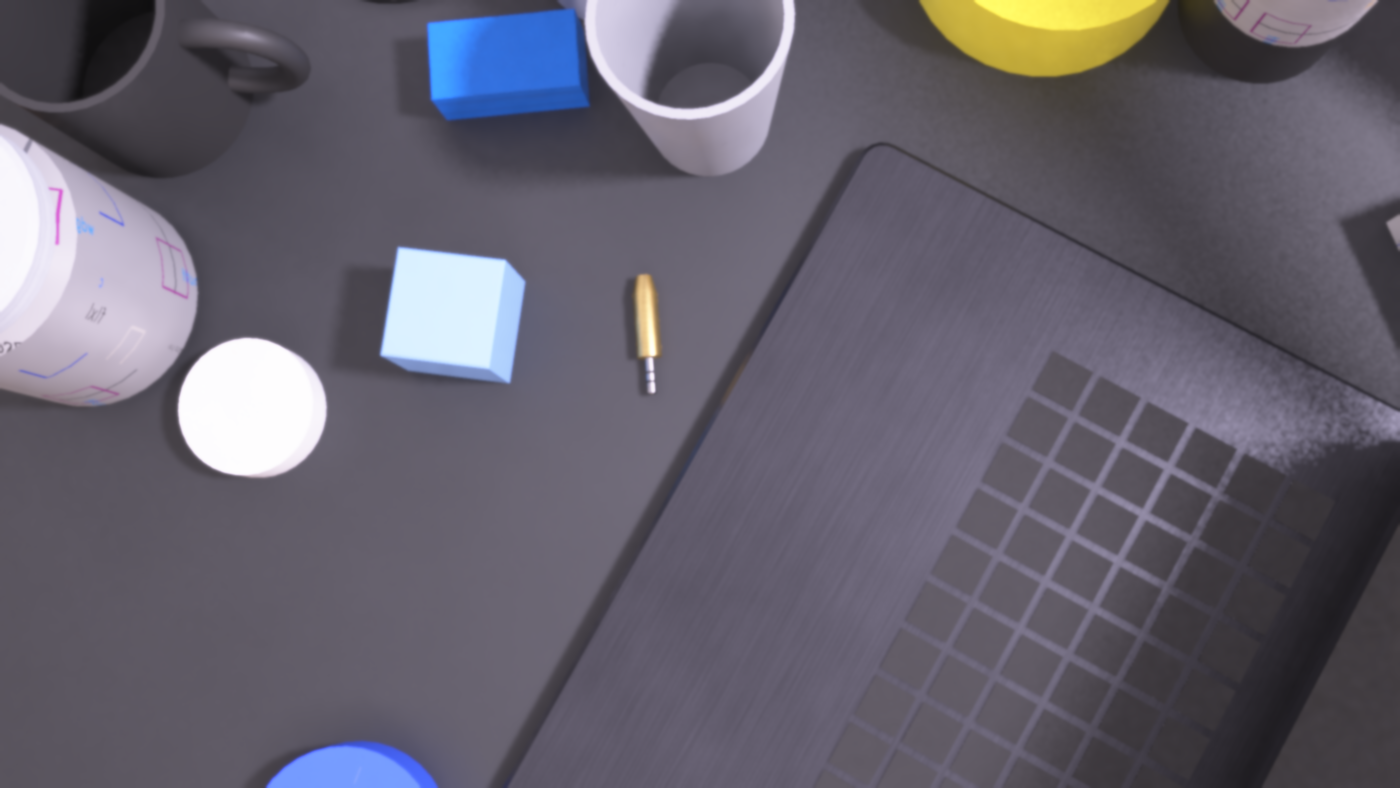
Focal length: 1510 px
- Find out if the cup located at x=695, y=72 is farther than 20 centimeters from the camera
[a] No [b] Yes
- b
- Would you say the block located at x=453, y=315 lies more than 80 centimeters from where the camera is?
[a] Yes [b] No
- b
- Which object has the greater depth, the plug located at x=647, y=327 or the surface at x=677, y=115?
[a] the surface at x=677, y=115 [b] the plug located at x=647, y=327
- b
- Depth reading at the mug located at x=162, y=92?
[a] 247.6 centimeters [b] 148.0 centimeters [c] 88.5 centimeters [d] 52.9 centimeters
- d
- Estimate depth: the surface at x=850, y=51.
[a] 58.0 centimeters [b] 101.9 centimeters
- a
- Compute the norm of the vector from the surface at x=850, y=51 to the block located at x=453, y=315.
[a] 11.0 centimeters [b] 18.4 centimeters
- b
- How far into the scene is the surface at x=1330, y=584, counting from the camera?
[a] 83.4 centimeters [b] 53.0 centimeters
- b
